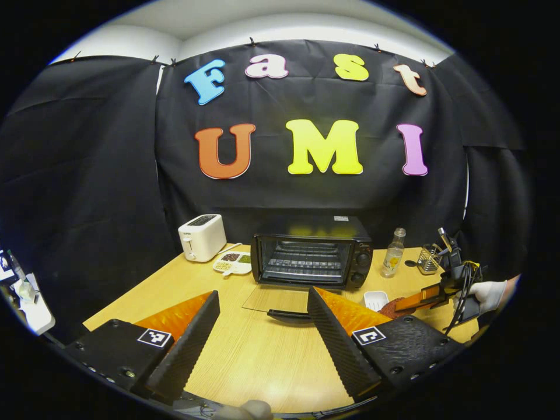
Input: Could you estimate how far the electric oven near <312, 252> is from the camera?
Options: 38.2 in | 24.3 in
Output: 24.3 in
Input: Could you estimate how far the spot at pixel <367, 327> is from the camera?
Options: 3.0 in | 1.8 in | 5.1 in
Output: 3.0 in
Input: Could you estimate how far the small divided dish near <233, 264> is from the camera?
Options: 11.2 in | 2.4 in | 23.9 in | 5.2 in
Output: 23.9 in
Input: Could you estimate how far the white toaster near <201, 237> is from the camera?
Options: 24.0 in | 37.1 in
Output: 24.0 in
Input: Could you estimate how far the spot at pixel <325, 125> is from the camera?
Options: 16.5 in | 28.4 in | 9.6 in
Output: 28.4 in
